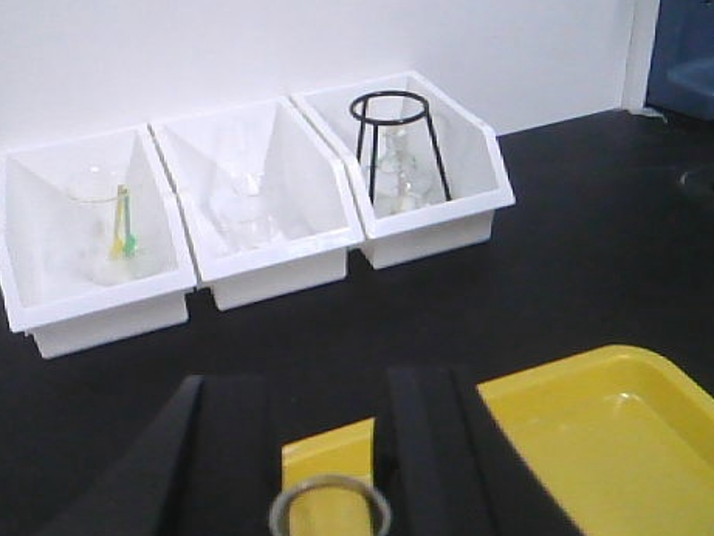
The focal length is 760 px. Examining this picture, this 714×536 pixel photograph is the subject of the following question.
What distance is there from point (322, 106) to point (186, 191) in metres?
0.240

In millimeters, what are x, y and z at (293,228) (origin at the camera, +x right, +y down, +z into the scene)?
(-68, -42, 815)

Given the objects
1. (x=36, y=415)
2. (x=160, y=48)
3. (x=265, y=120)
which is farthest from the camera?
(x=265, y=120)

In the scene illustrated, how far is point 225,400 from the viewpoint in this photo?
109 mm

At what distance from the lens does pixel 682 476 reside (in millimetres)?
542

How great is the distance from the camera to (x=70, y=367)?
0.659 metres

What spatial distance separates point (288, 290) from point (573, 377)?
0.901 feet

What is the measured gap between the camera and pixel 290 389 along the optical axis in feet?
2.056

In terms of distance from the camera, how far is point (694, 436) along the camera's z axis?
556 millimetres

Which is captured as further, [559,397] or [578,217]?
[578,217]

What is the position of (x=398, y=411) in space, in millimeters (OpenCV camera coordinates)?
(5, 19, 101)

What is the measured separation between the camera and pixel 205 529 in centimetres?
8.4

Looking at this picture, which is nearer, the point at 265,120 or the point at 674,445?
the point at 674,445

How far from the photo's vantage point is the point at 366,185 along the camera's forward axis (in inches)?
30.17

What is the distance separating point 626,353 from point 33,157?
1.935ft

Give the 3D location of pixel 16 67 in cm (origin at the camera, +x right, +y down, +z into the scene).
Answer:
(-33.1, -19.5, 72.6)

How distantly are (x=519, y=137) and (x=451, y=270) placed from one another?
310 millimetres

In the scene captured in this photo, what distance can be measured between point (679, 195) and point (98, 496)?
0.856m

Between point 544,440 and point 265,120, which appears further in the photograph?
point 265,120

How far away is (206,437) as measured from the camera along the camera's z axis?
100 mm

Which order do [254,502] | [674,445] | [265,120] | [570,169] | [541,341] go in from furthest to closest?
[570,169] → [265,120] → [541,341] → [674,445] → [254,502]

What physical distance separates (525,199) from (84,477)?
54.0 cm

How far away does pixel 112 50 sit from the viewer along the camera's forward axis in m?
0.753
